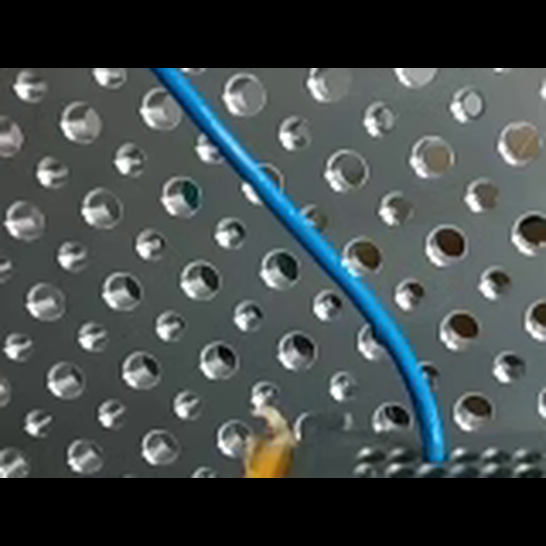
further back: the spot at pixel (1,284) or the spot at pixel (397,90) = The spot at pixel (1,284).
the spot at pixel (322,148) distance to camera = 23.5 centimetres.
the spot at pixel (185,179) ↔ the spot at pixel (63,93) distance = 3.4 centimetres.
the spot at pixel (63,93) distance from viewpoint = 25.2 centimetres.
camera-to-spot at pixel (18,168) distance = 25.9 centimetres.
